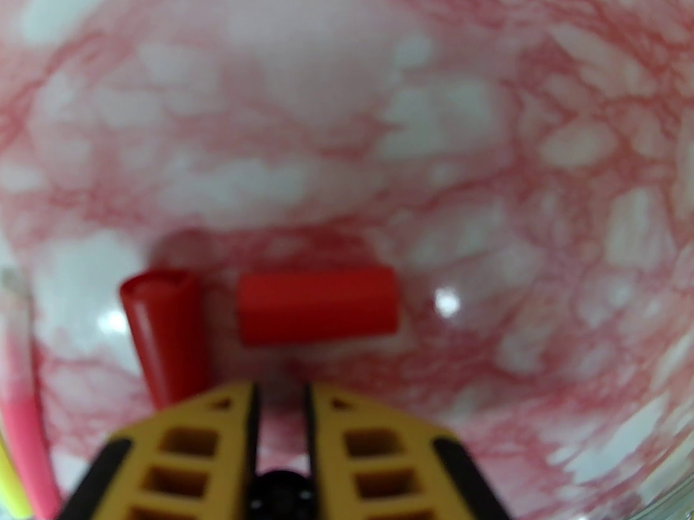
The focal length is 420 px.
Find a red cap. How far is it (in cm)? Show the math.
Position in the image: (296, 307)
Opposite edges: (237, 310), (397, 301)
Size in pixels = sqrt((397 - 237)**2 + (310 - 301)**2) = 160 px
Physical size ~ 3.0 cm
Distance = focal length * physical size / size in pixels = 420 * 3.0 / 160 = 7.9 cm
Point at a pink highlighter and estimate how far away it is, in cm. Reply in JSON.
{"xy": [9, 330], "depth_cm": 9.6}
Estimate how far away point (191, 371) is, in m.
0.085
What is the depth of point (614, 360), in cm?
8.5
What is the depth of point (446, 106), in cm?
7.8
